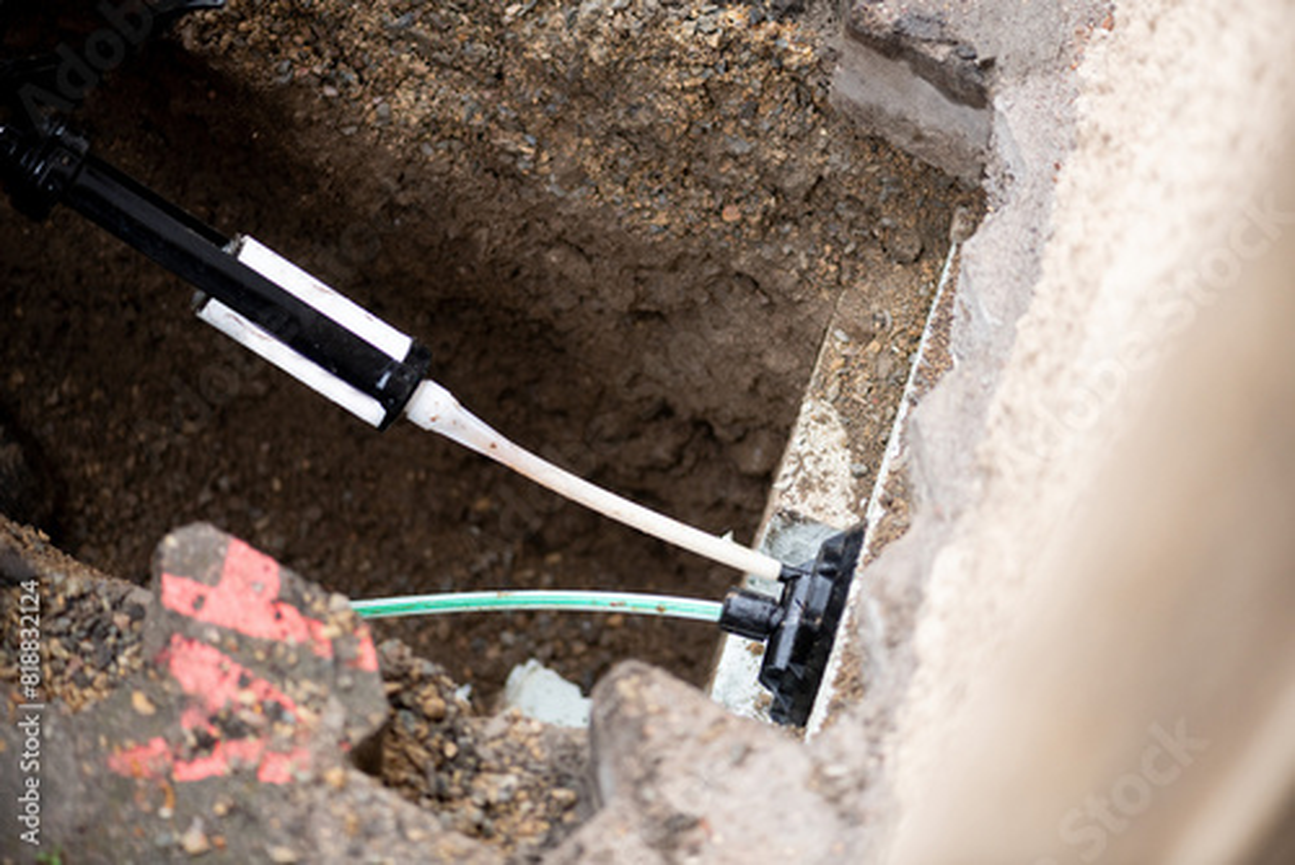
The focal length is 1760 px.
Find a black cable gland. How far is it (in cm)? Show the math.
Position in the image: (799, 625)
Opposite edges: (770, 716), (837, 534)
Size in pixels = √((837 − 770)² + (716 − 534)²) = 194 px
True size ≈ 12.1 cm
Distance from the camera = focal length × true size / size in pixels = 1760 × 12.1 / 194 = 109.8 cm
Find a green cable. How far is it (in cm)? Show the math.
Position in the image: (540, 602)
Opposite edges: (350, 604), (721, 604)
Size in pixels = 721 − 350 = 371 px
True size ≈ 24.9 cm
Distance from the camera = focal length × true size / size in pixels = 1760 × 24.9 / 371 = 118.1 cm
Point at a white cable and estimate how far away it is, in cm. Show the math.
Position in the image: (571, 485)
Opposite edges: (410, 402), (775, 578)
Size in pixels = √((775 − 410)² + (578 − 402)²) = 405 px
True size ≈ 25.9 cm
Distance from the camera = focal length × true size / size in pixels = 1760 × 25.9 / 405 = 112.6 cm
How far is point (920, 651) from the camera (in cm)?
91.1
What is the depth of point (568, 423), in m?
1.50
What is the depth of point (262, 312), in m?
1.09
